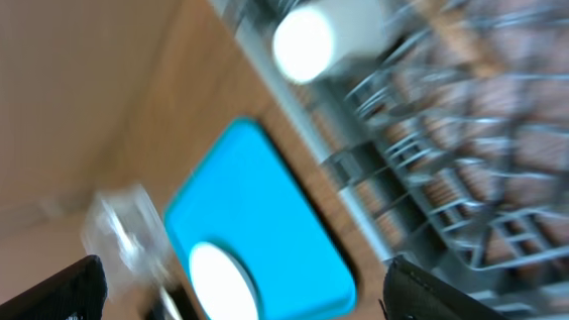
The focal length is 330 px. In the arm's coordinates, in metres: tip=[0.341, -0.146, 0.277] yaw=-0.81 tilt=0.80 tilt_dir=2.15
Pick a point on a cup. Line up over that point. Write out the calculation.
Cup: pixel (307, 38)
Spot straight below the gripper: (474, 130)
Offset right in the image ≈ -0.110 m
Offset up in the image ≈ 0.074 m
Image right, in the arm's axes = (cos(yaw), sin(yaw)) = (cos(-0.81), sin(-0.81)) = (0.689, -0.724)
Image up, in the arm's axes = (-sin(yaw), cos(yaw)) = (0.724, 0.689)
Move = offset right × image right + offset up × image up = -0.110 × (0.689, -0.724) + 0.074 × (0.724, 0.689) = (-0.022, 0.131) m
Target = tip + move = (0.341, -0.146) + (-0.022, 0.131) = (0.319, -0.015) m
Length of the move = √((-0.022)² + 0.131²) = 0.133 m
Lined up already (within 0.02 m)? 0.133 ≥ 0.02, so no
